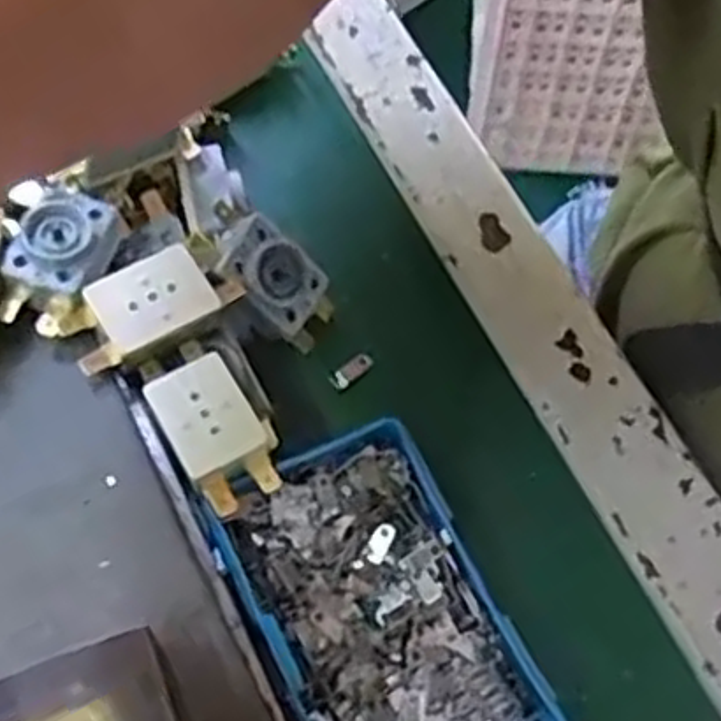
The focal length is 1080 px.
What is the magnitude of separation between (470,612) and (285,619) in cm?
5.8

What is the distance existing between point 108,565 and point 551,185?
1072mm

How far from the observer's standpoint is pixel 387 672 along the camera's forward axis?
331 millimetres

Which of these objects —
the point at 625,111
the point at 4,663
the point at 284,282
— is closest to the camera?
the point at 4,663

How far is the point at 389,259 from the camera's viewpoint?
1.366 ft

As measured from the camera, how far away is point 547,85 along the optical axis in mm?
1171

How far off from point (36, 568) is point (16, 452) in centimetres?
3.9

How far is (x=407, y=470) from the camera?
352mm

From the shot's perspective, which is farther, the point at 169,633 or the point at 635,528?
the point at 635,528

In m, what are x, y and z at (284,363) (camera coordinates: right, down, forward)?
(-0.027, 0.001, 0.387)

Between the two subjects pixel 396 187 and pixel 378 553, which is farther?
pixel 396 187

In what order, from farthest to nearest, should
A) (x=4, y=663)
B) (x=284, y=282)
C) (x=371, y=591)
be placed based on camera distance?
(x=284, y=282) → (x=371, y=591) → (x=4, y=663)

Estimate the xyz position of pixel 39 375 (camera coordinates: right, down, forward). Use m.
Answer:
(-0.104, 0.005, 0.349)

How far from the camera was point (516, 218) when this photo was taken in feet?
1.373

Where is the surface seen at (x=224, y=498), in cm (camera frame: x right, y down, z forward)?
(-4.3, 4.3, 33.5)

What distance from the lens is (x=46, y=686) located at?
0.283m

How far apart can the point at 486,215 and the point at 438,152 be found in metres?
0.035

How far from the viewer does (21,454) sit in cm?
34.2

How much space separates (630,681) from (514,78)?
91.4 cm

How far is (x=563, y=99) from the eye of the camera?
3.892ft

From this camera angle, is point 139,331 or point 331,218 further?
point 331,218

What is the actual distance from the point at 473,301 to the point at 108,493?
154mm

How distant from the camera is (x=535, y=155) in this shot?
4.133 ft
